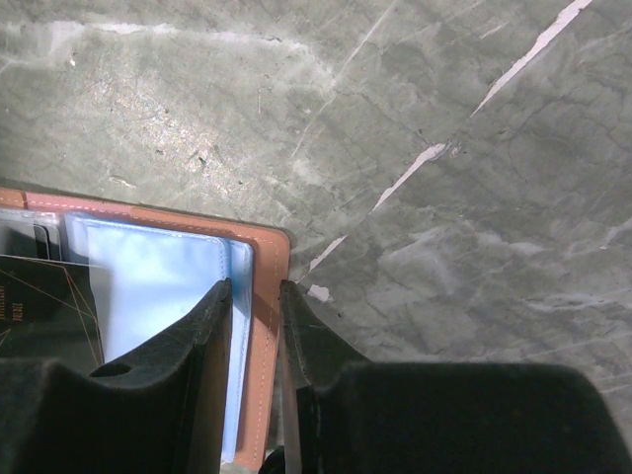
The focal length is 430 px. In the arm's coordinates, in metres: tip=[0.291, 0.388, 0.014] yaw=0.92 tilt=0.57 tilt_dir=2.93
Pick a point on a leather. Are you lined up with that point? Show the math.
Leather: at (269, 241)
Where the gripper would land: (259, 283)
Error right in the image ≈ 0.004 m
Error up in the image ≈ 0.017 m
Image right, in the arm's axes = (cos(yaw), sin(yaw)) = (cos(0.92), sin(0.92)) = (0.606, 0.796)
Image up, in the arm's axes = (-sin(yaw), cos(yaw)) = (-0.796, 0.606)
Move = error right * image right + error up * image up = 0.004 * (0.606, 0.796) + 0.017 * (-0.796, 0.606) = (-0.011, 0.013) m
Target = tip + move = (0.291, 0.388) + (-0.011, 0.013) = (0.280, 0.401) m
Length of the move = sqrt((-0.011)^2 + 0.013^2) = 0.017 m
Lined up (within 0.02 m)? 0.017 < 0.02, so yes
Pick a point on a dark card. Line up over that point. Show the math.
Dark card: at (25, 300)
Where the gripper would land: (259, 283)
Error right in the image ≈ -0.093 m
Error up in the image ≈ -0.014 m
Image right, in the arm's axes = (cos(yaw), sin(yaw)) = (cos(0.92), sin(0.92)) = (0.606, 0.796)
Image up, in the arm's axes = (-sin(yaw), cos(yaw)) = (-0.796, 0.606)
Move = error right * image right + error up * image up = -0.093 * (0.606, 0.796) + (-0.014) * (-0.796, 0.606) = (-0.045, -0.083) m
Target = tip + move = (0.291, 0.388) + (-0.045, -0.083) = (0.246, 0.305) m
Length of the move = sqrt((-0.045)^2 + (-0.083)^2) = 0.094 m
Lined up before moving (within 0.02 m)? 0.094 >= 0.02, so no
